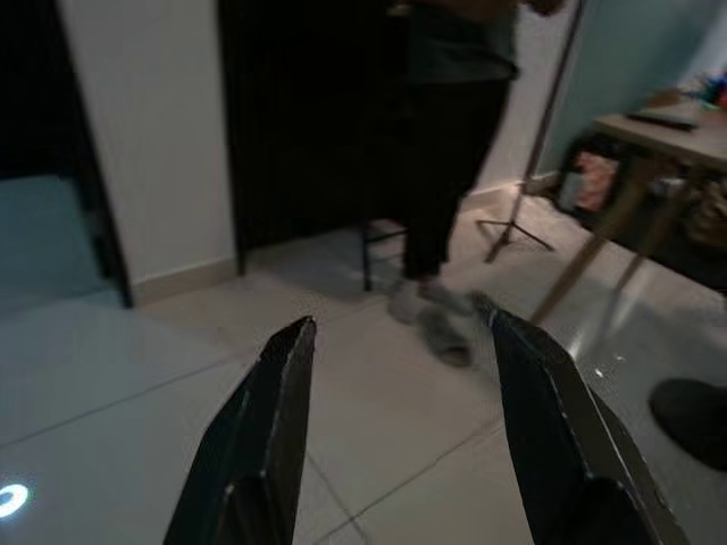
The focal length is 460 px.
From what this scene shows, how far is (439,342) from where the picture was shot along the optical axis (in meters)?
1.247

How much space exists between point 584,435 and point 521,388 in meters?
0.020

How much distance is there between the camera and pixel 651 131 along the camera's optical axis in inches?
38.42

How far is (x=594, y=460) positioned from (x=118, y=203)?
1.236 metres

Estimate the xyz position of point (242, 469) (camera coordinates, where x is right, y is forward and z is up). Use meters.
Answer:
(-0.018, 0.066, -0.028)

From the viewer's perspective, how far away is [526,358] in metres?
0.088

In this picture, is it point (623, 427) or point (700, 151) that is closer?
point (623, 427)

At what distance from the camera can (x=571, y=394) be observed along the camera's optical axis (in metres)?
0.077

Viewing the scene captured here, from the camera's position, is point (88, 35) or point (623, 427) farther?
point (88, 35)

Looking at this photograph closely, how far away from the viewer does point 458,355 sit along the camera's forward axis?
122.6cm

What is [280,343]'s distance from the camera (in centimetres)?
9.5

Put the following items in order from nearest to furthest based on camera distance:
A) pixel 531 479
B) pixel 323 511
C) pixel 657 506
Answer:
1. pixel 657 506
2. pixel 531 479
3. pixel 323 511

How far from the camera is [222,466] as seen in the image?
0.067m

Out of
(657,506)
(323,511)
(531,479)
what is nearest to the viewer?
(657,506)

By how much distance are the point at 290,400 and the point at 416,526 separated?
902 mm

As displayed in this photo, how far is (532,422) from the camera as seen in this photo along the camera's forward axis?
3.27 inches

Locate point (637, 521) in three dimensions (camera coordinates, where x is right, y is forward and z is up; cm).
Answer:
(3.5, 6.0, -3.2)

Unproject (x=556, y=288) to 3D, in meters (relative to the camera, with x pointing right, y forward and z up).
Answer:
(0.469, 1.159, -0.039)

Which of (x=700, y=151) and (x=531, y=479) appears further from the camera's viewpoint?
(x=700, y=151)

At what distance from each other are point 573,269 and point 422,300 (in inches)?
16.99

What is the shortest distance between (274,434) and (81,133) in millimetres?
1151

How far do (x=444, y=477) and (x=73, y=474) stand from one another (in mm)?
715

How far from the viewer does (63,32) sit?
2.943 ft
